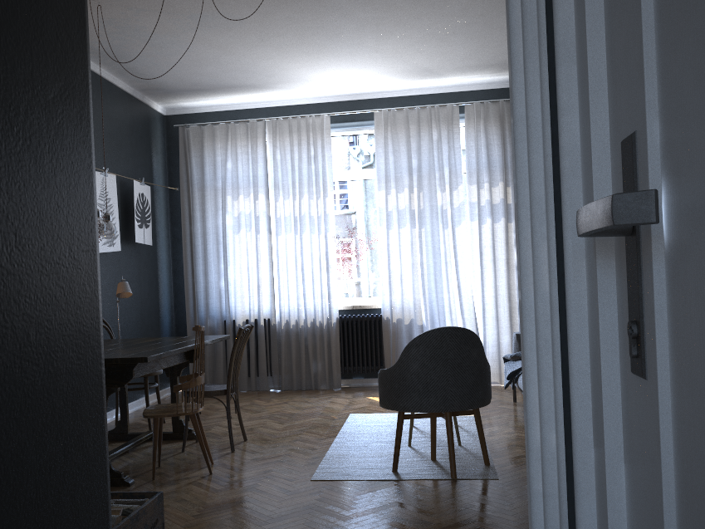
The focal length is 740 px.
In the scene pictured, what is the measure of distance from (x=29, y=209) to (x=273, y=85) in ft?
18.4

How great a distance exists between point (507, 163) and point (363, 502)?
4.52m

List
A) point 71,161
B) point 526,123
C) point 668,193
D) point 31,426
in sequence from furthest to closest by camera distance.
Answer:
point 71,161
point 31,426
point 526,123
point 668,193

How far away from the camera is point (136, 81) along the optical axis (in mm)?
6741

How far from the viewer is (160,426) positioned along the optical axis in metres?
4.37

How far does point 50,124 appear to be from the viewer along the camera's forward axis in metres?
1.85

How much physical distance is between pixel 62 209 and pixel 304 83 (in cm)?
547

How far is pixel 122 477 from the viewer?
3966mm

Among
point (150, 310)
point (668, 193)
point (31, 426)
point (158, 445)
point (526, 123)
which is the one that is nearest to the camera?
point (668, 193)

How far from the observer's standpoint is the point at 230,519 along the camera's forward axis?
10.9ft

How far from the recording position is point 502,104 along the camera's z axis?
7260mm

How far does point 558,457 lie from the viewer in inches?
31.0

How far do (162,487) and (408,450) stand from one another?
1.52 meters

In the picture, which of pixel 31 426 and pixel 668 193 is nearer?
pixel 668 193

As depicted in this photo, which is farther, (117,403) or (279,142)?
(279,142)

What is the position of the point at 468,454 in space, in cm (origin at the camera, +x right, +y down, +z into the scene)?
(70, 114, 440)

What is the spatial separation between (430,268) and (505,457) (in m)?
3.22

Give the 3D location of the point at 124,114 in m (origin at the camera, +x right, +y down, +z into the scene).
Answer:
(-2.11, -1.39, 6.80)

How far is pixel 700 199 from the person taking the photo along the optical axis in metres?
0.52

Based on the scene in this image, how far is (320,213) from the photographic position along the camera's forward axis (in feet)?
24.3

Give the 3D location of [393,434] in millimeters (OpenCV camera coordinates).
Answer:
(281, 1176, 5065)

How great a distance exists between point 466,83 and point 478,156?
774mm
